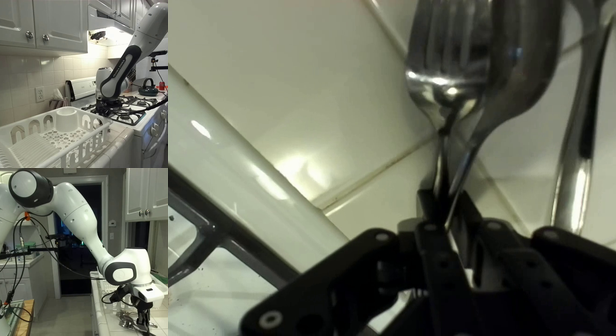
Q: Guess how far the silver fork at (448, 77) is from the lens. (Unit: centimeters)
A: 12.4 cm
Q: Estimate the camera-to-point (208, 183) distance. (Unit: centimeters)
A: 17.7 cm
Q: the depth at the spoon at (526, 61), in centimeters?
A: 11.7 cm
